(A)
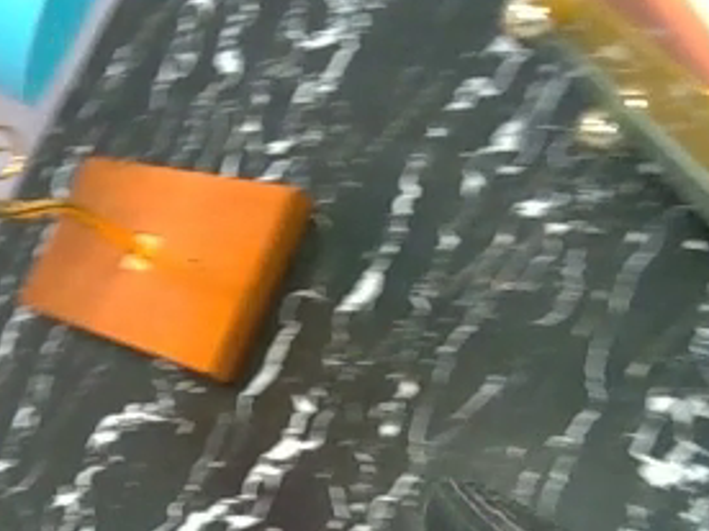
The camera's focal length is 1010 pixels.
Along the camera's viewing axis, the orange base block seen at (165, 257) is 632 millimeters out.
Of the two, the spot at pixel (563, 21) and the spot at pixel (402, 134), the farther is the spot at pixel (402, 134).
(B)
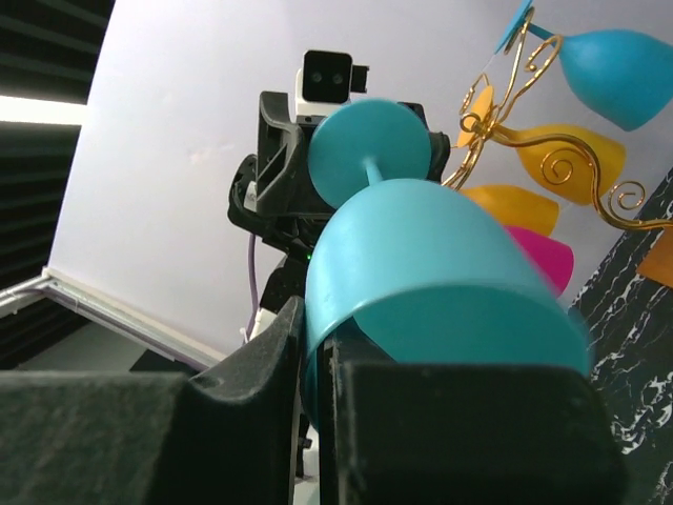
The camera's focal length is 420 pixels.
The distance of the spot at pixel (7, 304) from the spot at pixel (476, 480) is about 960 millimeters.
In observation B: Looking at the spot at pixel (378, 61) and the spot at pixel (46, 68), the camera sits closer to the spot at pixel (378, 61).
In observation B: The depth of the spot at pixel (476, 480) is 29 millimeters.
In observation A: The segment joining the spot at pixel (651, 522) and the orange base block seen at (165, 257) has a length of 334 millimeters.
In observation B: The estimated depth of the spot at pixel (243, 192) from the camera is 387 millimeters.
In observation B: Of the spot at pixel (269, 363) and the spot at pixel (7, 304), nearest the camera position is the spot at pixel (269, 363).
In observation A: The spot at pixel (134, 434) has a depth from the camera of 608 millimeters.
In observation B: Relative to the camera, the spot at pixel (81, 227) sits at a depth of 839 millimeters.
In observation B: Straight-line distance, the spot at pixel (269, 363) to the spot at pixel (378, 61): 683 millimeters.
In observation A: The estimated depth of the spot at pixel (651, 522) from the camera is 426 millimeters.
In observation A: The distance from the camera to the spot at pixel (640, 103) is 380 millimeters.
